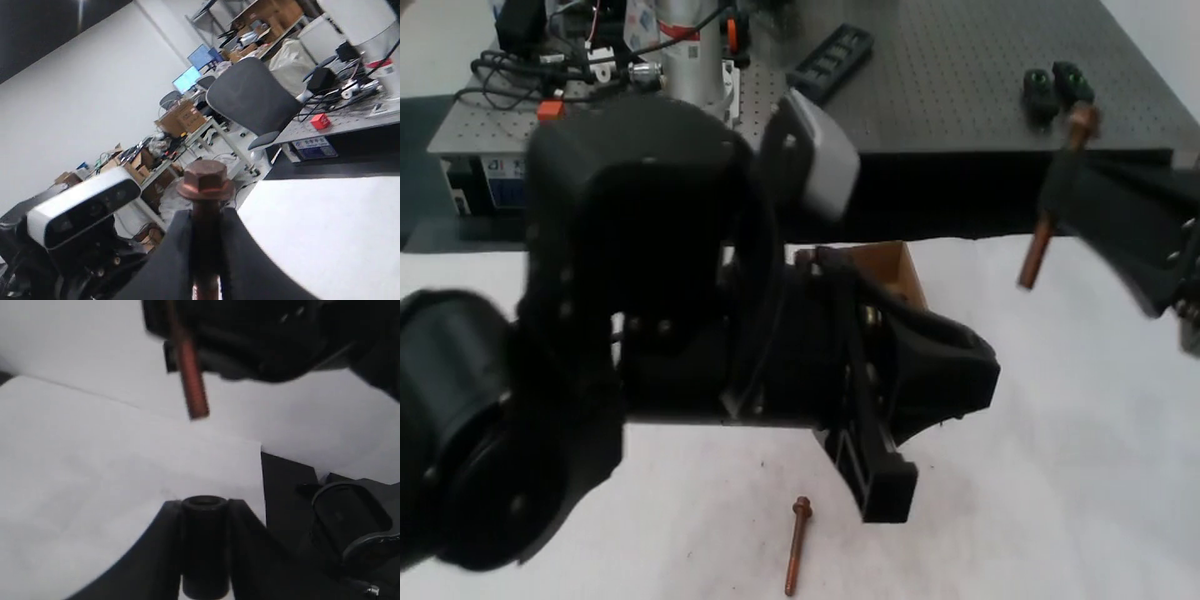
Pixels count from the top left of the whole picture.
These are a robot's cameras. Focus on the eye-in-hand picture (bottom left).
In camera coordinates, the short black sleeve located at 204,551 has a depth of 10.6 cm.
Point 248,586 lies at roughly 7.5 cm from the camera.
The distance from the camera to point 335,449 is 67.7 cm.
